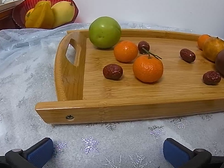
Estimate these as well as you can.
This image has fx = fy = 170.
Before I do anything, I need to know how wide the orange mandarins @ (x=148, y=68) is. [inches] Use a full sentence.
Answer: The width of the orange mandarins @ (x=148, y=68) is 1.6 in.
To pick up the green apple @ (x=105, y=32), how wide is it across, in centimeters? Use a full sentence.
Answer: The width of the green apple @ (x=105, y=32) is 5.7 cm.
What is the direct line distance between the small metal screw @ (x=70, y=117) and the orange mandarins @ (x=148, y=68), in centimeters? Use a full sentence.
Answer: The orange mandarins @ (x=148, y=68) lies at a distance from the small metal screw @ (x=70, y=117) of about 10.9 cm.
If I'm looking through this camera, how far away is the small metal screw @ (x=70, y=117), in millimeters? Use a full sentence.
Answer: In camera coordinates, the small metal screw @ (x=70, y=117) has a depth of 160 mm.
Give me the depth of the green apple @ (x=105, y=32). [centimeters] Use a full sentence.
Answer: Seen from the camera, the green apple @ (x=105, y=32) lies at a depth of 27.1 cm.
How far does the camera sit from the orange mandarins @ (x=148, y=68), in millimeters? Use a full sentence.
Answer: The orange mandarins @ (x=148, y=68) is at a depth of 202 mm.
